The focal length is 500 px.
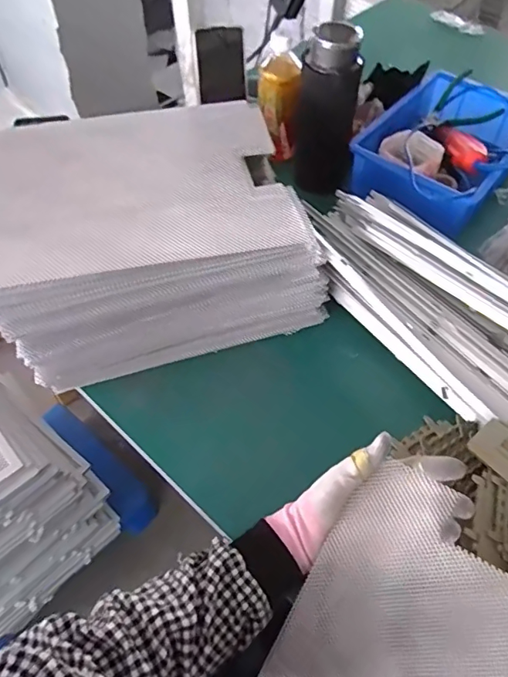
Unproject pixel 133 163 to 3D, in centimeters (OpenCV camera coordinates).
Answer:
(-13.5, -19.6, 57.2)

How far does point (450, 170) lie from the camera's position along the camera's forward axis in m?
0.747

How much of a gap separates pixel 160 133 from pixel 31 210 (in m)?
0.169

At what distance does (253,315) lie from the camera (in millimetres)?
584

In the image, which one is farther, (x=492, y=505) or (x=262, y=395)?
(x=262, y=395)

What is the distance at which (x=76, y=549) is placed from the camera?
2.761ft

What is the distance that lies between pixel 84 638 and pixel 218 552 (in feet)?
0.388

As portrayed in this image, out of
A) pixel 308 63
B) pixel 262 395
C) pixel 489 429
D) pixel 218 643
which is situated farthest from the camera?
pixel 308 63

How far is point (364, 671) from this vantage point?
403 mm

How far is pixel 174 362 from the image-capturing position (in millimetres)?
592

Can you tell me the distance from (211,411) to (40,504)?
0.924 ft

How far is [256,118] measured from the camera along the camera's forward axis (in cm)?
60.9

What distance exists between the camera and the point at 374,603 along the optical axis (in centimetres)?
41.7

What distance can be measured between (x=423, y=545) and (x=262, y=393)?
0.821 ft

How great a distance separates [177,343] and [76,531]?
44.0 centimetres

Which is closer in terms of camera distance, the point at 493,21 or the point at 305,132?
the point at 305,132

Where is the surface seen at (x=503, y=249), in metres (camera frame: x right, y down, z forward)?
(0.331, -0.118, 0.647)

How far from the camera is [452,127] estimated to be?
81.0 cm

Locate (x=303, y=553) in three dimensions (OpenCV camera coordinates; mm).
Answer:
(44, 194, 438)

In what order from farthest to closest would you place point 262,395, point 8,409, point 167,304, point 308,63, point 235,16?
1. point 235,16
2. point 8,409
3. point 308,63
4. point 262,395
5. point 167,304

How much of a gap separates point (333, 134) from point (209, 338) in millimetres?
368

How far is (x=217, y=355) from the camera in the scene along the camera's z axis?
1.968 feet

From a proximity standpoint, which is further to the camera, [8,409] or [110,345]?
[8,409]
